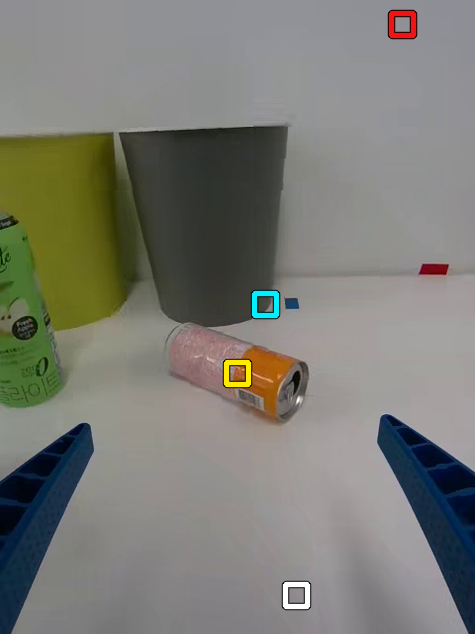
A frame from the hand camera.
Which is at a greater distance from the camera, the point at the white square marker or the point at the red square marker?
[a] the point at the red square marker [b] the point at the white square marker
a
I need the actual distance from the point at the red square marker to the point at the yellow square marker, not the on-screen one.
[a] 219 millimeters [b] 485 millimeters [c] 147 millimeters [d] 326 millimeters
b
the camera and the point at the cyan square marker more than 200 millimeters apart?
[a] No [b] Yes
b
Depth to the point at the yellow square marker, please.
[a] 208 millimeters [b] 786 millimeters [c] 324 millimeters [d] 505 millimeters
c
